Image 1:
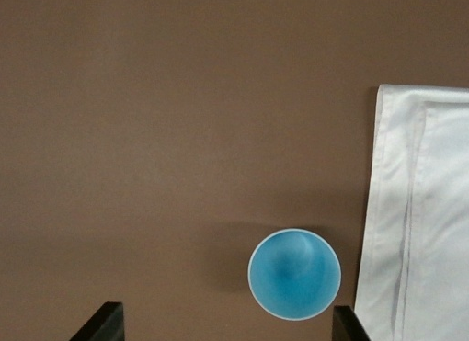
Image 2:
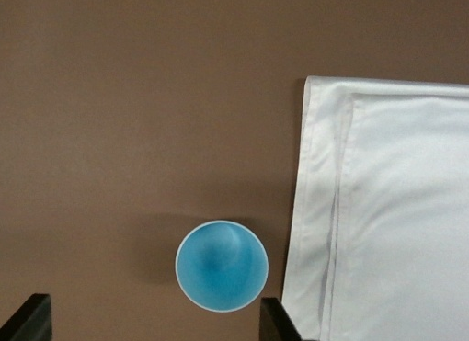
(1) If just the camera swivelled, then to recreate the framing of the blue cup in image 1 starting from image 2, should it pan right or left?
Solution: Left
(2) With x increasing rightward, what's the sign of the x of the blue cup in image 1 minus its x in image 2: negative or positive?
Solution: Positive
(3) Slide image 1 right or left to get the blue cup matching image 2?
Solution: Left
